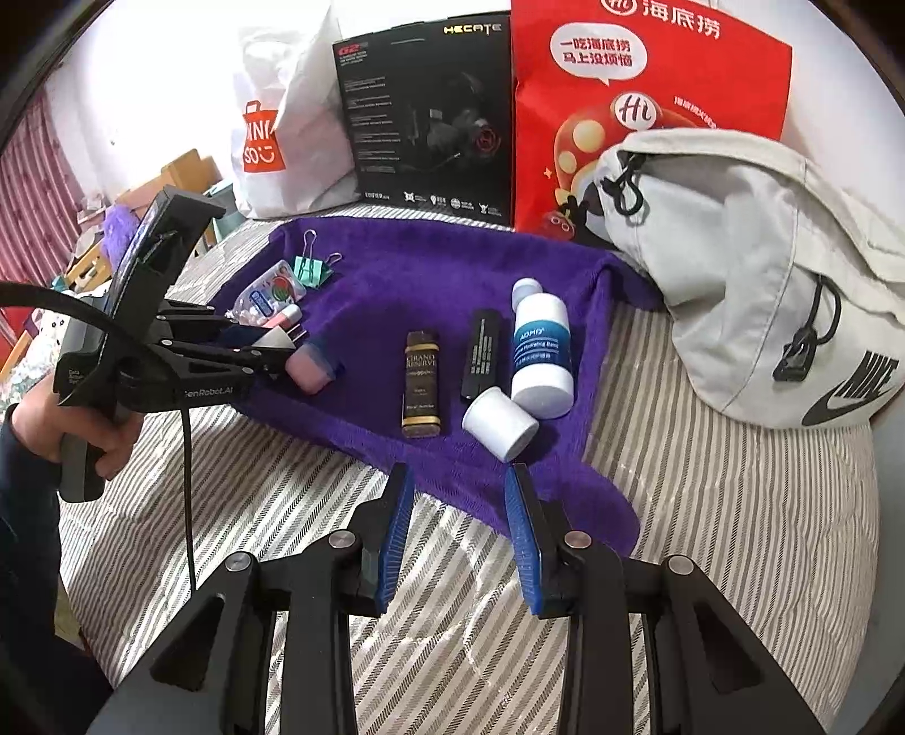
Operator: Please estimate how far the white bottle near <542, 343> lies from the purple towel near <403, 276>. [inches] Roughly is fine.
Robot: 6 inches
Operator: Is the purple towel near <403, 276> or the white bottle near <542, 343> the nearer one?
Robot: the white bottle
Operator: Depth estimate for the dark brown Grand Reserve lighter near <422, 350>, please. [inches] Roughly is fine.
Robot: 9 inches
